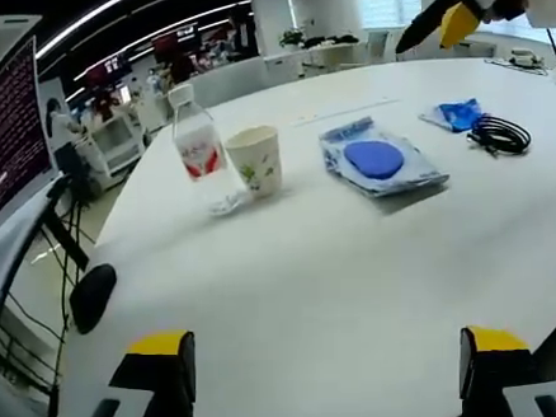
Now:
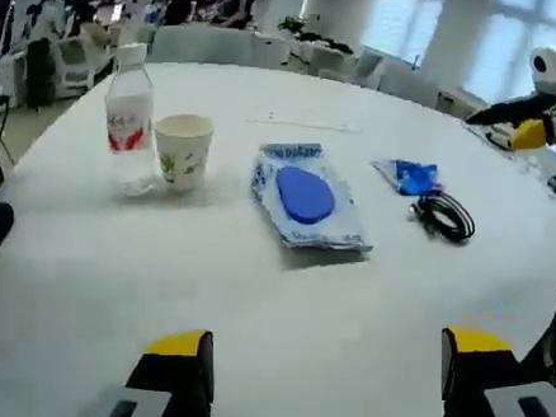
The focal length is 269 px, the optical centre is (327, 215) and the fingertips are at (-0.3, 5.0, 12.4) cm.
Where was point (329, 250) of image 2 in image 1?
[414, 189]
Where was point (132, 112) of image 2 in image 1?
[201, 140]
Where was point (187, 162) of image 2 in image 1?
[265, 164]
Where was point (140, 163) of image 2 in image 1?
[222, 183]
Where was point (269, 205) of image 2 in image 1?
[349, 175]
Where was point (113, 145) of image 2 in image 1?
[193, 174]
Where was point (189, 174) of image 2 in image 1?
[270, 176]
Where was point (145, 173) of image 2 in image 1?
[229, 191]
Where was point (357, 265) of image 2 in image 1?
[440, 195]
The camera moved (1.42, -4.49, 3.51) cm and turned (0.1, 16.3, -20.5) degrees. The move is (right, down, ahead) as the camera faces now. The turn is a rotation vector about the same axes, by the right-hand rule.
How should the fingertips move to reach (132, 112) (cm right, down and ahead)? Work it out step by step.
In image 1: (201, 140)
Lens distortion: too large to triangulate
Depth ≈ 20.1 cm
Right of the camera ≈ -19.4 cm
Down from the camera ≈ -10.2 cm
Offset = (right, down, depth) - fingertips = (-19.4, -10.2, 20.1) - (-0.3, 5.0, 12.4) = (-19.1, -15.2, 7.7) cm
Between the fingers? no
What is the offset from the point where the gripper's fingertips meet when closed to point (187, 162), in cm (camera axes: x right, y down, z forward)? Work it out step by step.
In image 1: (265, 164)
Lens distortion: too large to triangulate
Depth ≈ 26.4 cm
Right of the camera ≈ -15.5 cm
Down from the camera ≈ -5.8 cm
Offset = (right, down, depth) - fingertips = (-15.5, -5.8, 26.4) - (-0.3, 5.0, 12.4) = (-15.2, -10.8, 14.0) cm
Between the fingers? no
